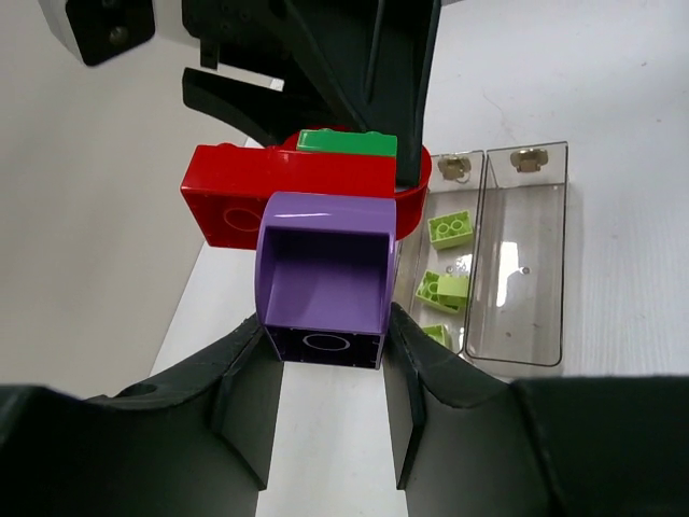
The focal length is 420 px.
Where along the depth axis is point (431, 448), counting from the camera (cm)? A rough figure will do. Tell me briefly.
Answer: The distance between the lens and point (431, 448) is 6 centimetres.
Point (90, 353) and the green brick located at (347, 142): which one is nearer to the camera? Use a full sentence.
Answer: Between the green brick located at (347, 142) and point (90, 353), the nearer to the camera turns out to be the green brick located at (347, 142).
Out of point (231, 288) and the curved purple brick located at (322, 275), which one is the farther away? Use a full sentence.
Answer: Of point (231, 288) and the curved purple brick located at (322, 275), the more remote from the camera is point (231, 288).
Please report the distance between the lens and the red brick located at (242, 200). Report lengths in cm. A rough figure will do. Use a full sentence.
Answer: In this image, the depth of the red brick located at (242, 200) is roughly 13 centimetres.
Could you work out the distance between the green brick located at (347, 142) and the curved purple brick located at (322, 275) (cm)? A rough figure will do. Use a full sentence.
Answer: Measured in 3D, the distance from the green brick located at (347, 142) to the curved purple brick located at (322, 275) is 5 centimetres.
